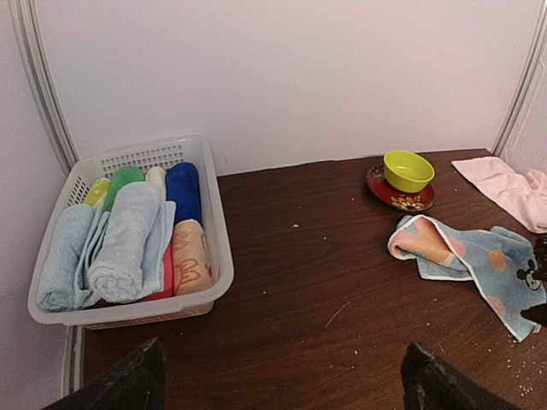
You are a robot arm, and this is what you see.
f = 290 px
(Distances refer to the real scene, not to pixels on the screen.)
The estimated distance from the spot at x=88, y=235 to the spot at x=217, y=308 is 7.9 inches.
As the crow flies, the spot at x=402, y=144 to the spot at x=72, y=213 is 28.3 inches.
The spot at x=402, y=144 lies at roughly 26.8 inches from the camera.
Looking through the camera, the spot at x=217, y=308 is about 14.9 inches away.
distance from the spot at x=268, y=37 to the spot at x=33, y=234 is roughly 19.6 inches
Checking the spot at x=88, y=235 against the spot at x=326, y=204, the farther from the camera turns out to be the spot at x=326, y=204.
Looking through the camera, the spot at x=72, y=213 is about 13.1 inches away.
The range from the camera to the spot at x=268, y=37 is 17.0 inches.
